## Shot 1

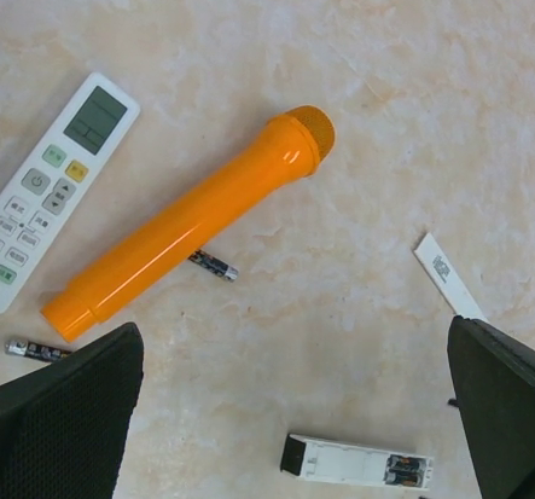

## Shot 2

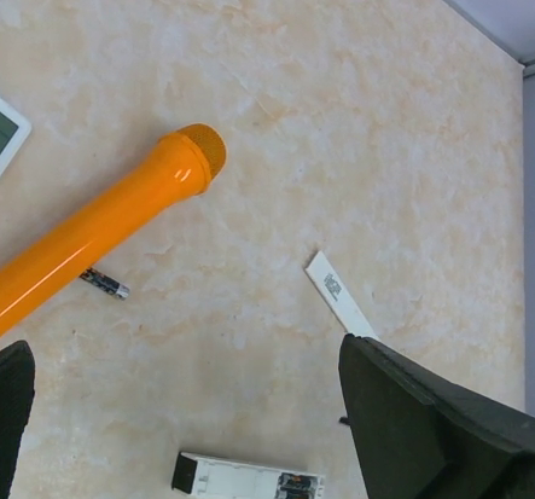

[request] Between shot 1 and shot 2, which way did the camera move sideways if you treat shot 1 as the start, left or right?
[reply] right
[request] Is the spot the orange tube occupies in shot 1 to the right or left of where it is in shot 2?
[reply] right
